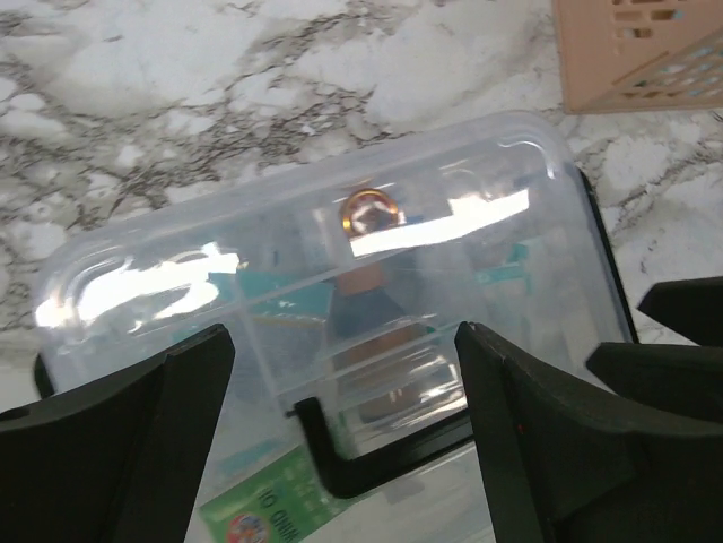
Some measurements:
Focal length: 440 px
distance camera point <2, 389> 0.251 meters
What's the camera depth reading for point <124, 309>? 0.148 meters
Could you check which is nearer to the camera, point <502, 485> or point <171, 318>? point <502, 485>
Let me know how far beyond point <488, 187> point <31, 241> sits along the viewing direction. 0.073 meters
